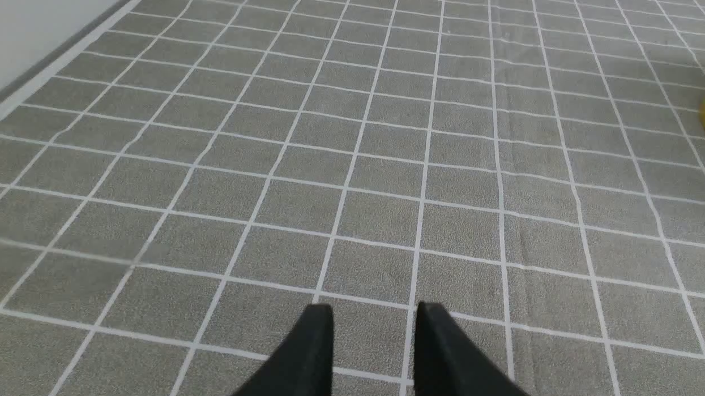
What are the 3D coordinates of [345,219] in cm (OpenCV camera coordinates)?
(-0.4, 1.3, 30.0)

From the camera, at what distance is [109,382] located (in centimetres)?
21.9

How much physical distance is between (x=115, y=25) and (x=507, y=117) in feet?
1.147

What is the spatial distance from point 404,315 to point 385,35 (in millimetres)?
310

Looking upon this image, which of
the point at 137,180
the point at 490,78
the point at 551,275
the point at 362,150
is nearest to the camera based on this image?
the point at 551,275

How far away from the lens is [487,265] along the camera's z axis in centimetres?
28.0

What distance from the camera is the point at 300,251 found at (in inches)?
11.01

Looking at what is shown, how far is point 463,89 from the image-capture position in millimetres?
417

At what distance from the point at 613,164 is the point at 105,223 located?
32.6 cm

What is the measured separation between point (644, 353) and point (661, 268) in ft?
0.204

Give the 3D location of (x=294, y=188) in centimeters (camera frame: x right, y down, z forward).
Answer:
(-3.6, -0.6, 31.8)

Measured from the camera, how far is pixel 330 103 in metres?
0.390

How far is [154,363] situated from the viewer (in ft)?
0.744

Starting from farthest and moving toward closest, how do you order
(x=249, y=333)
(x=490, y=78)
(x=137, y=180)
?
1. (x=490, y=78)
2. (x=137, y=180)
3. (x=249, y=333)

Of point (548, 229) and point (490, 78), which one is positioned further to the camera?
point (490, 78)

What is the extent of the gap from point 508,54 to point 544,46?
4.4 cm

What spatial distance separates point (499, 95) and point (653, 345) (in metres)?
0.227

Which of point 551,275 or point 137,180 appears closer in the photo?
point 551,275

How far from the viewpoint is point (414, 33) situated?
48.9 centimetres

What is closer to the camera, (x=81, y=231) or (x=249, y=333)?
(x=249, y=333)

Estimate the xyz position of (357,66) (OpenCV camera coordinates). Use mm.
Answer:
(4, -112, 436)

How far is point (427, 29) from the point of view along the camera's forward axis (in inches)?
19.56

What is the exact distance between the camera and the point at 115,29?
45.5 cm
